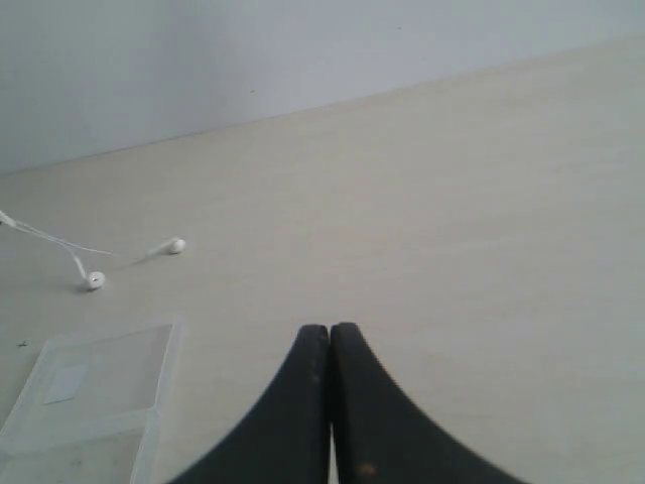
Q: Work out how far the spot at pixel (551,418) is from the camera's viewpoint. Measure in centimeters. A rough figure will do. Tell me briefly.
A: The spot at pixel (551,418) lies at roughly 27 cm from the camera.
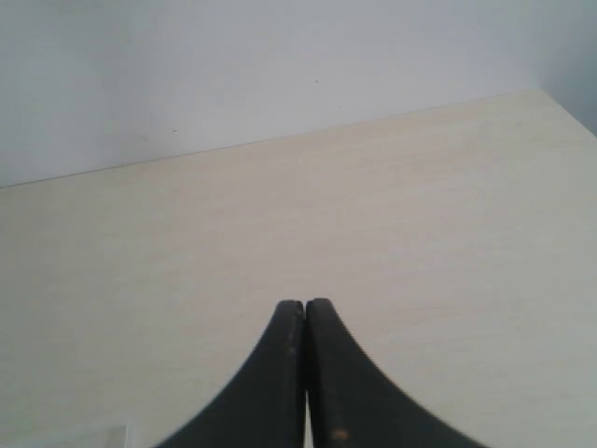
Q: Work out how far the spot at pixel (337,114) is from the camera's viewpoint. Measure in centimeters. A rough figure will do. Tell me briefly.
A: The spot at pixel (337,114) lies at roughly 69 cm from the camera.
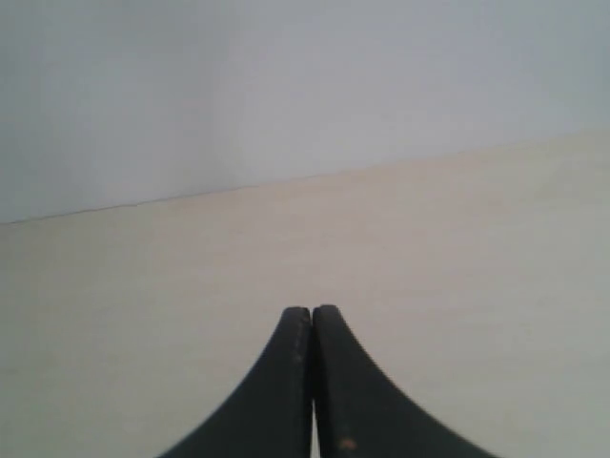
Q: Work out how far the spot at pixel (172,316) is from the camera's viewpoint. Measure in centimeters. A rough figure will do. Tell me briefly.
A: The spot at pixel (172,316) lies at roughly 54 cm from the camera.
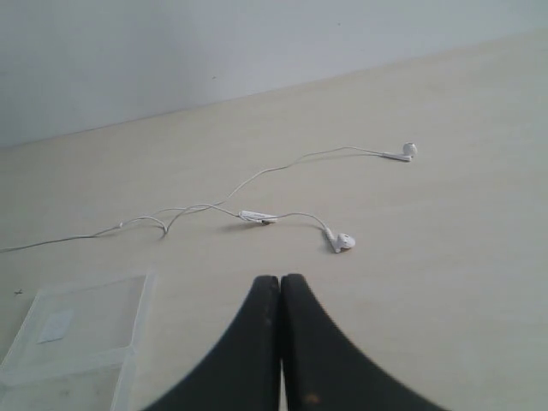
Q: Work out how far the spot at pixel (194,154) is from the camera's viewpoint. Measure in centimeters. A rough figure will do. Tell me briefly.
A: The spot at pixel (194,154) lies at roughly 59 cm from the camera.
